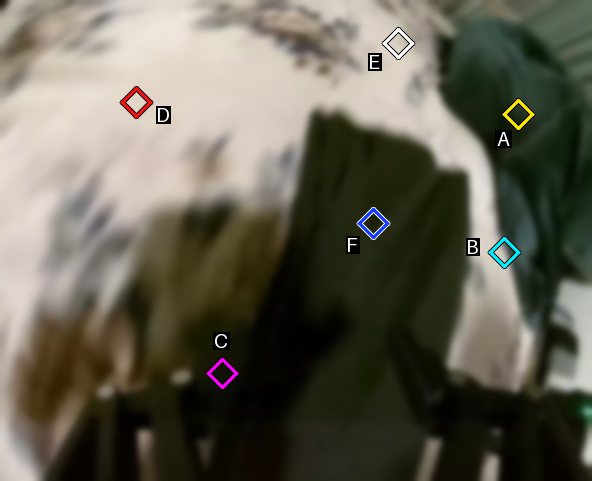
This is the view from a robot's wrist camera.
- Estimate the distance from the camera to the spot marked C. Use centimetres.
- approximately 7.5 cm
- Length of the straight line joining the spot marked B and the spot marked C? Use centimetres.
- approximately 59.2 cm
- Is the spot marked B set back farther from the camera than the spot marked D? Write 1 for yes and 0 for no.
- 1
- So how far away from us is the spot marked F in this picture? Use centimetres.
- approximately 26.1 cm
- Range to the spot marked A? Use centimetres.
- approximately 39.6 cm
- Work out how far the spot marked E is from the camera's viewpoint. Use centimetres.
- approximately 44.1 cm
